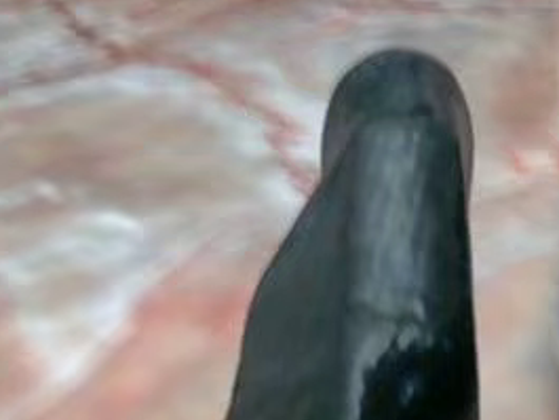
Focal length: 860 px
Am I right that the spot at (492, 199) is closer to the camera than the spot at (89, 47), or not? yes
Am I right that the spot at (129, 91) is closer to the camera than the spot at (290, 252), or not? no
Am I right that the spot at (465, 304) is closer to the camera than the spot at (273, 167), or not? yes
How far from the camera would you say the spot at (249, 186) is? Depth: 43.3 centimeters.
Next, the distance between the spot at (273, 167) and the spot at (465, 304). The distance is about 37.9 centimeters.
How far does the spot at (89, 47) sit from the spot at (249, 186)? Around 29.9 centimeters.
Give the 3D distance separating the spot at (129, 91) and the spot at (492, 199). Just about 28.4 centimeters.
